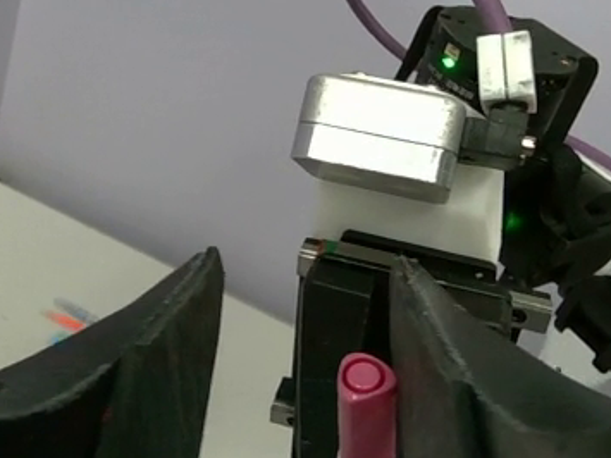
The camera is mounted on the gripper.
how far is the pink cap off the gripper centerline, left or right (centimeters)? Just the number. Count right as positive.

1.3

